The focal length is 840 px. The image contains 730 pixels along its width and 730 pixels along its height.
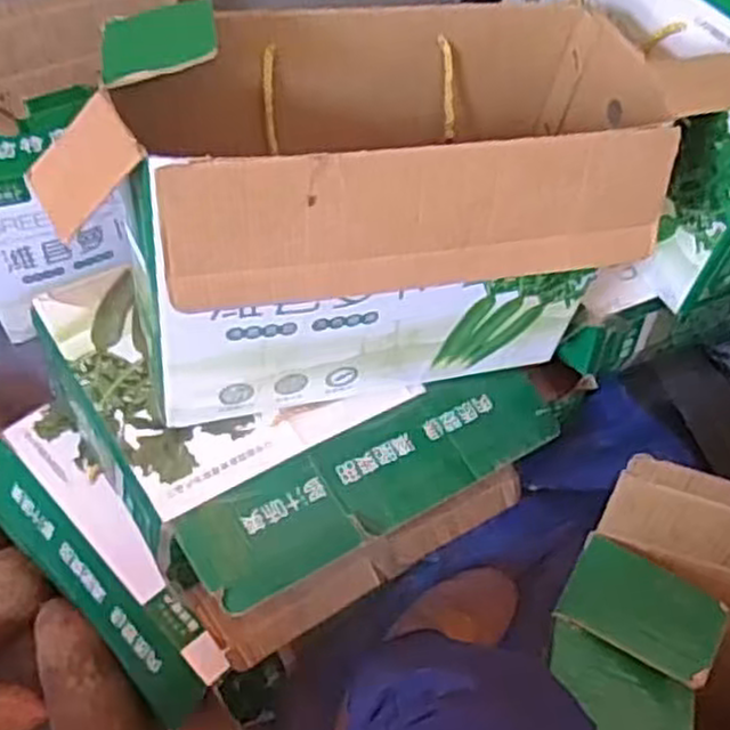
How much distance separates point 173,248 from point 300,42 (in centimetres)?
19.9

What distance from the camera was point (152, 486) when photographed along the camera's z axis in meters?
0.644

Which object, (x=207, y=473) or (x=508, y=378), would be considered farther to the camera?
(x=508, y=378)

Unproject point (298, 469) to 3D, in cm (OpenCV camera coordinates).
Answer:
(-5.4, 8.5, 66.9)

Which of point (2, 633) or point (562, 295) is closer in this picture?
point (562, 295)

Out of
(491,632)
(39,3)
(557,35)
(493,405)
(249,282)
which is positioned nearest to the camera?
(249,282)

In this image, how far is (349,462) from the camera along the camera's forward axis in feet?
2.237

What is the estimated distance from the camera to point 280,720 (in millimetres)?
774

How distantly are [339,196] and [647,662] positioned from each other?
330mm

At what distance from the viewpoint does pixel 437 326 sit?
0.659 m

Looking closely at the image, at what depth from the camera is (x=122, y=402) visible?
26.97 inches

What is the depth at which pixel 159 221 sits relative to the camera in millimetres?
487

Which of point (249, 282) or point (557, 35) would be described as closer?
point (249, 282)

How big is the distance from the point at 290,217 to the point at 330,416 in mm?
238

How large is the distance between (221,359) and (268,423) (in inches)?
3.77

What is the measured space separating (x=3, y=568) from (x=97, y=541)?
4.53 inches

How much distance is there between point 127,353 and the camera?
2.339 ft

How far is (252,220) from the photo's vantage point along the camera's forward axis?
1.628 feet

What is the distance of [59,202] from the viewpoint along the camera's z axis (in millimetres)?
491

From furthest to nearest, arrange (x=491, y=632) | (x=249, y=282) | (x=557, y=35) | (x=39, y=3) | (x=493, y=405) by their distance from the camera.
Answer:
(x=39, y=3)
(x=491, y=632)
(x=493, y=405)
(x=557, y=35)
(x=249, y=282)

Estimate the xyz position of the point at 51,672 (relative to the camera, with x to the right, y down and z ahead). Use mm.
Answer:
(-290, 285, 758)

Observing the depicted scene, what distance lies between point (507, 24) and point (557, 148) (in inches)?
5.78

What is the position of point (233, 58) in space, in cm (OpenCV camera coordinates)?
(-9.0, -20.6, 58.2)
